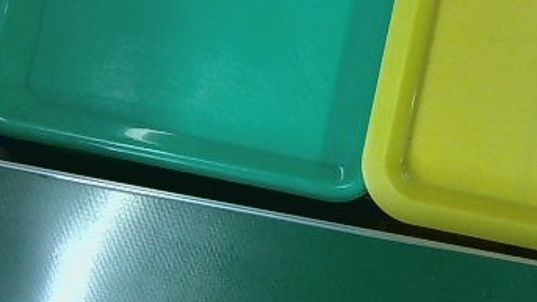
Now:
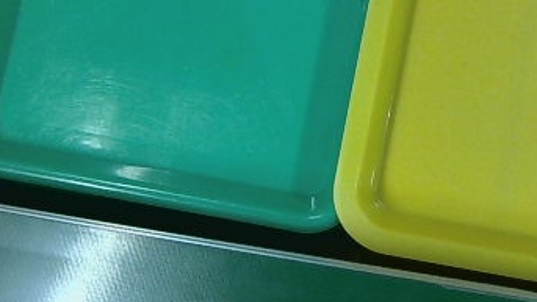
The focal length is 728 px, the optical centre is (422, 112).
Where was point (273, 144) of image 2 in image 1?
[301, 114]
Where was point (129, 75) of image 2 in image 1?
[159, 43]
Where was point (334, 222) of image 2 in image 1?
[361, 192]
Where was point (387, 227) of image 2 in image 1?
[414, 198]
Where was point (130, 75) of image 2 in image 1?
[161, 43]
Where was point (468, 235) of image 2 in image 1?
[493, 208]
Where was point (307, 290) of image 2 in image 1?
[337, 256]
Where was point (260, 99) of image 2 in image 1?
[289, 69]
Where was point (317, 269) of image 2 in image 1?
[346, 237]
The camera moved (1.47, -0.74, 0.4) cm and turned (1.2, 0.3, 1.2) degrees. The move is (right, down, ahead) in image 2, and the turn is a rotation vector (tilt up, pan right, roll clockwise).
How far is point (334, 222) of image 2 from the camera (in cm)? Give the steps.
In image 1: (361, 192)
Lens distortion: small
Corrected for the turn = (361, 192) rotated by (-1.2, -0.3, -1.2) degrees = (359, 209)
Shift in x = 359 - 334 = 25 px
Pixels from centre = 359 - 422 = -63 px
Depth = (focal length × move right - pixels from centre × move ahead) / shift = (728 × 1.47 - (-63) × 0.4) / 25 = (1070.16 - (-25.2)) / 25 = 1095.36 / 25 = 43.8 cm
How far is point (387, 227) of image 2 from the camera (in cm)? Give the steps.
In image 1: (414, 198)
Lens distortion: small
Corrected for the turn = (414, 198) rotated by (-1.2, -0.3, -1.2) degrees = (412, 214)
Shift in x = 412 - 387 = 25 px
Pixels from centre = 412 - 422 = -10 px
Depth = (focal length × move right - pixels from centre × move ahead) / shift = (728 × 1.47 - (-10) × 0.4) / 25 = (1070.16 - (-4)) / 25 = 1074.16 / 25 = 43.0 cm
